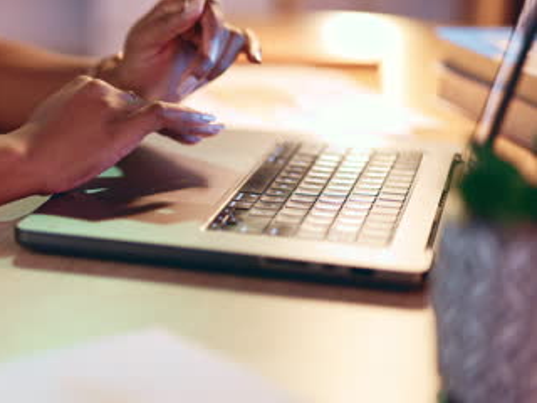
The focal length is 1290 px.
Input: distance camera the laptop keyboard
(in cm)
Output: 77.3
